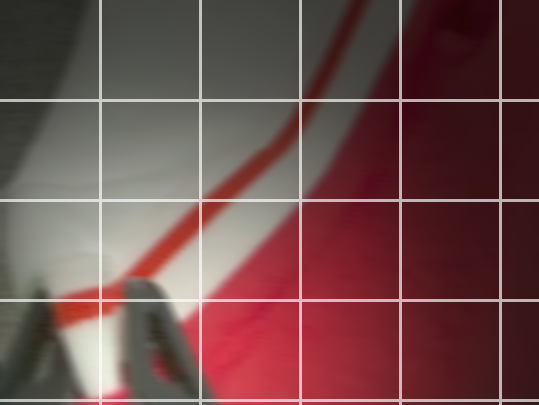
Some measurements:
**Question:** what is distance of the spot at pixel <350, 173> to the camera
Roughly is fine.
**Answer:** 15 centimeters

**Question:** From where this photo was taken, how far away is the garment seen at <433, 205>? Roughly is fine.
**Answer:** 14 centimeters

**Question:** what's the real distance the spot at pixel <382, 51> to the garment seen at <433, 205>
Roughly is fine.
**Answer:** 4 centimeters

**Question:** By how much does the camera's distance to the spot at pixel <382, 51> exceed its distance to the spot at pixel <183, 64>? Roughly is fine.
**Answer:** 2 centimeters

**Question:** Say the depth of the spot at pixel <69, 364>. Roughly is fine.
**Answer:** 8 centimeters

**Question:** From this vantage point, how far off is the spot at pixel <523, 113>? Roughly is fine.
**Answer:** 15 centimeters

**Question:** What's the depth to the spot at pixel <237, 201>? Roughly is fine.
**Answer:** 13 centimeters

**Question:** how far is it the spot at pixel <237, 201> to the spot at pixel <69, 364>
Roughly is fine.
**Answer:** 6 centimeters

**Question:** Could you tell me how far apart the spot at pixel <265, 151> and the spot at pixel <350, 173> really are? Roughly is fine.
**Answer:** 2 centimeters

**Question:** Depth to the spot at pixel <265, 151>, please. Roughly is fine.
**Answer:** 14 centimeters

